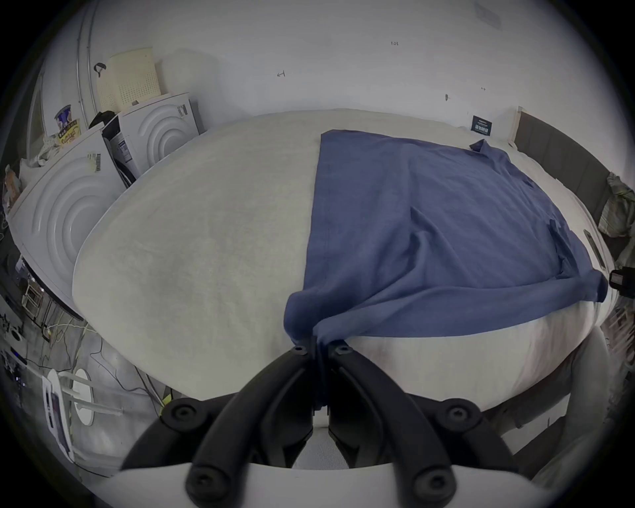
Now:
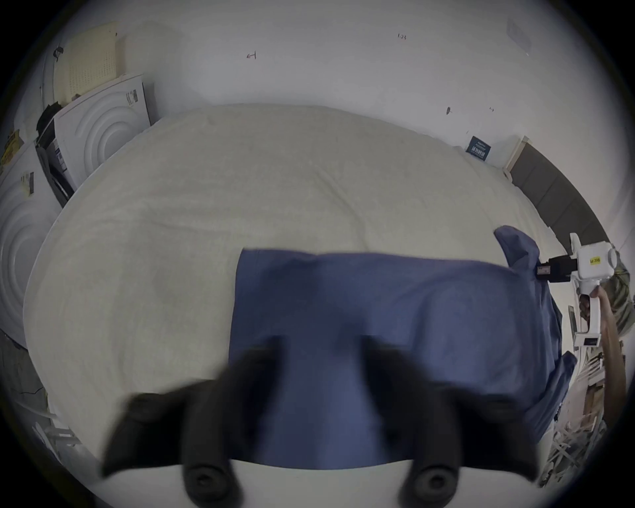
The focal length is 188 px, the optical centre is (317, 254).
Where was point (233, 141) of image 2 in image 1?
[291, 125]
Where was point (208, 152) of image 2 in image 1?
[276, 130]
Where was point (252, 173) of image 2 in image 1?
[313, 134]
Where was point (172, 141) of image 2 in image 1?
[239, 131]
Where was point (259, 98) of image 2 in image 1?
[293, 107]
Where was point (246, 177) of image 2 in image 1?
[310, 135]
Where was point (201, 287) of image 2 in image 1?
[299, 165]
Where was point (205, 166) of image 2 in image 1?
[278, 134]
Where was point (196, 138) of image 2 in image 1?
[259, 127]
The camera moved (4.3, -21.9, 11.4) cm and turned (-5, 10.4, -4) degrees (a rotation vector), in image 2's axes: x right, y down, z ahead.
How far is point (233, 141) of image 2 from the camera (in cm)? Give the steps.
In image 1: (291, 125)
Lens distortion: too large to triangulate
Depth ≈ 34.6 cm
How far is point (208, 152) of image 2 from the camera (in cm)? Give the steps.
In image 1: (276, 130)
Lens distortion: too large to triangulate
Depth ≈ 31.2 cm
